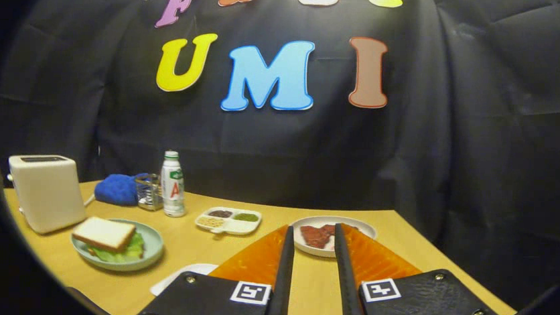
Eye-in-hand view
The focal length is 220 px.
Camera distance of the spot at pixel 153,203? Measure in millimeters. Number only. 544
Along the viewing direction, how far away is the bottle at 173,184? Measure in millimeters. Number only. 528
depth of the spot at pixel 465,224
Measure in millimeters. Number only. 511
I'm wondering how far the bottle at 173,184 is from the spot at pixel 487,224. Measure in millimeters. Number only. 947
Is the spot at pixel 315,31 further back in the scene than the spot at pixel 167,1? no
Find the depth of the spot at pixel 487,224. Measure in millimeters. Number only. 425
